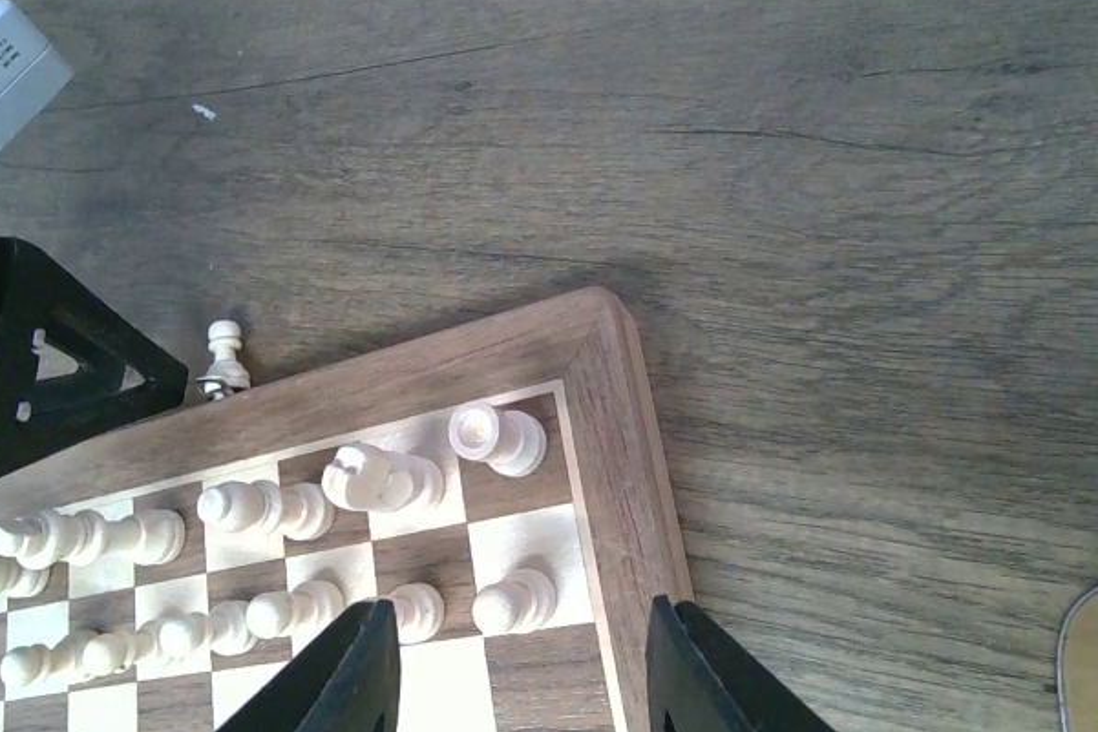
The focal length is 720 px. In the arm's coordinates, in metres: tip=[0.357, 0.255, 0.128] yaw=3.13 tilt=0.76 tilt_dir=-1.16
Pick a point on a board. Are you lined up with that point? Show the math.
Board: at (523, 729)
Going straight down, the gripper lands at: (649, 608)
Offset right in the picture: about -0.033 m
Offset up in the picture: about -0.030 m
Picture right, in the arm's axes = (cos(yaw), sin(yaw)) = (cos(3.13), sin(3.13)) = (-1.000, 0.012)
Picture up, in the arm's axes = (-sin(yaw), cos(yaw)) = (-0.012, -1.000)
Move = offset right * picture right + offset up * picture up = -0.033 * (-1.000, 0.012) + (-0.030) * (-0.012, -1.000) = (0.033, 0.030) m
Target = tip + move = (0.357, 0.255) + (0.033, 0.030) = (0.390, 0.285) m
Length of the move = sqrt(0.033^2 + 0.030^2) = 0.045 m
Lined up (within 0.02 m)? 0.045 >= 0.02, so no
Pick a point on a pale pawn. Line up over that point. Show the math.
Pale pawn: at (364, 479)
Going straight down, the gripper lands at: (649, 608)
Offset right in the picture: about -0.063 m
Offset up in the picture: about 0.030 m
Picture right, in the arm's axes = (cos(yaw), sin(yaw)) = (cos(3.13), sin(3.13)) = (-1.000, 0.012)
Picture up, in the arm's axes = (-sin(yaw), cos(yaw)) = (-0.012, -1.000)
Move = offset right * picture right + offset up * picture up = -0.063 * (-1.000, 0.012) + 0.030 * (-0.012, -1.000) = (0.063, -0.031) m
Target = tip + move = (0.357, 0.255) + (0.063, -0.031) = (0.420, 0.224) m
Length of the move = sqrt(0.063^2 + (-0.031)^2) = 0.070 m
Lined up to begin with (within 0.02 m)? 0.070 >= 0.02, so no
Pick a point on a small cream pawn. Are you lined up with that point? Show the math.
Small cream pawn: at (519, 605)
Going straight down, the gripper lands at: (649, 608)
Offset right in the picture: about -0.028 m
Offset up in the picture: about 0.001 m
Picture right, in the arm's axes = (cos(yaw), sin(yaw)) = (cos(3.13), sin(3.13)) = (-1.000, 0.012)
Picture up, in the arm's axes = (-sin(yaw), cos(yaw)) = (-0.012, -1.000)
Move = offset right * picture right + offset up * picture up = -0.028 * (-1.000, 0.012) + 0.001 * (-0.012, -1.000) = (0.028, -0.001) m
Target = tip + move = (0.357, 0.255) + (0.028, -0.001) = (0.385, 0.254) m
Length of the move = sqrt(0.028^2 + (-0.001)^2) = 0.028 m
Lined up (within 0.02 m)? 0.028 >= 0.02, so no
